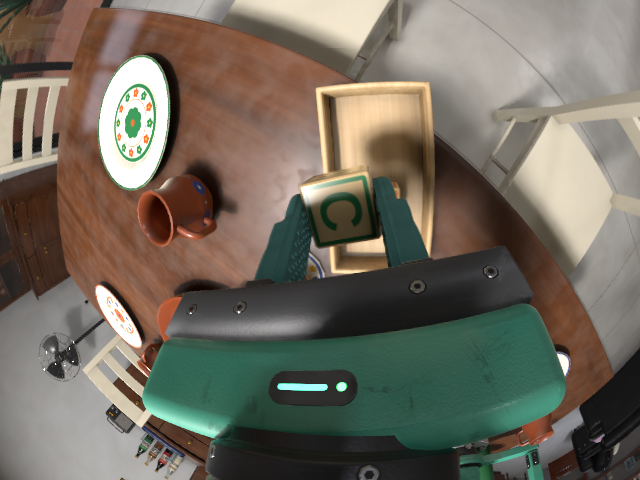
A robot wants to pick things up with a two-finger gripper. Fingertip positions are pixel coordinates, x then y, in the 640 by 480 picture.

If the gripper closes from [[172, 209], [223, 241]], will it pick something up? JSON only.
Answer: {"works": true}

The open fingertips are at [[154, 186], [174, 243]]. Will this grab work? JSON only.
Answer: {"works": true}

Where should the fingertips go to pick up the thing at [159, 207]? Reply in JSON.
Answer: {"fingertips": [[165, 177], [183, 244]]}

